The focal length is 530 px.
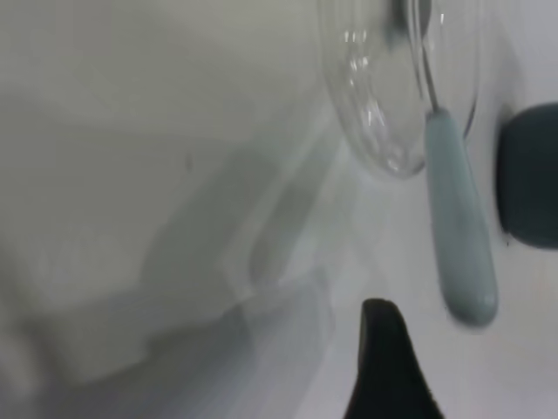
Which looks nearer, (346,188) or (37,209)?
(37,209)

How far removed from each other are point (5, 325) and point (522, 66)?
1.346ft

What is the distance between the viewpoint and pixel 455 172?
0.418 feet

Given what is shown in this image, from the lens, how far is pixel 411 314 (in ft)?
0.743

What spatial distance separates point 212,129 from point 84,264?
44 mm

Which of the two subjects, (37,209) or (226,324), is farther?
(226,324)

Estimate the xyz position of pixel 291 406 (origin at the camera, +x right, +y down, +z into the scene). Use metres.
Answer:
(0.002, 0.056, 0.157)

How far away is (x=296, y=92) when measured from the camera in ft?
0.498

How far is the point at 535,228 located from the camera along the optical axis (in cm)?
34.1

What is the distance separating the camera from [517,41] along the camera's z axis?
39.1 centimetres

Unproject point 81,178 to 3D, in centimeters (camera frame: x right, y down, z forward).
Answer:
(-3.7, -0.7, 9.8)

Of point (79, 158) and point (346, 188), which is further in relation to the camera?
point (346, 188)

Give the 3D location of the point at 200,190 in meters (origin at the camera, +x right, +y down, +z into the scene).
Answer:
(-0.019, -0.006, 0.122)

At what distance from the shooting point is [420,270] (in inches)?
9.26

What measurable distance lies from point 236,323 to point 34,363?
0.053m

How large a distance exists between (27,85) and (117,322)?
0.153ft

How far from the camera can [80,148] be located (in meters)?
0.097

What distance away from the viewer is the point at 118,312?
4.16 inches

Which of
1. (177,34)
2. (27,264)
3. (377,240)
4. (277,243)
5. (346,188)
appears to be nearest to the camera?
(27,264)

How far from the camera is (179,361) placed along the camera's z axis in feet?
0.393

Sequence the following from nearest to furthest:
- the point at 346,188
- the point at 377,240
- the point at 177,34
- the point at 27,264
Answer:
the point at 27,264 → the point at 177,34 → the point at 346,188 → the point at 377,240

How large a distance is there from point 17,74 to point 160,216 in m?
0.038
